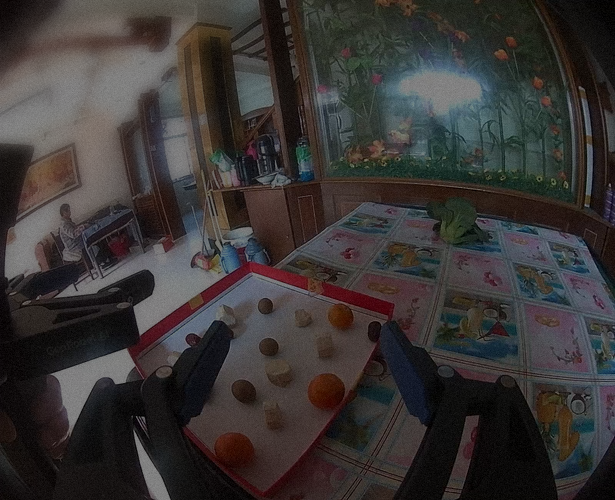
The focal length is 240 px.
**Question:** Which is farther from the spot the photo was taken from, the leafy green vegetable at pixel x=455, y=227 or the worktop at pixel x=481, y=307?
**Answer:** The leafy green vegetable

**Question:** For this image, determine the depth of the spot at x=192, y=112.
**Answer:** 175 centimetres

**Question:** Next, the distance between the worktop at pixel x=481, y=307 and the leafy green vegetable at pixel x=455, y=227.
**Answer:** 22 centimetres

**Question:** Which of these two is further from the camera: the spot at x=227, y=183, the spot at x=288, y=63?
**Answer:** The spot at x=227, y=183

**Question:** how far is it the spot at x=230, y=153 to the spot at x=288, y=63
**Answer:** 99 centimetres

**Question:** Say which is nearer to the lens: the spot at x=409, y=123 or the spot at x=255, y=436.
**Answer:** The spot at x=255, y=436

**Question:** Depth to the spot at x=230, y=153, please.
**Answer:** 197 centimetres

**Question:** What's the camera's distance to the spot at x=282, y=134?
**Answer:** 150 centimetres

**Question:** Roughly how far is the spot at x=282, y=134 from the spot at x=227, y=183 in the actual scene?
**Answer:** 65 centimetres

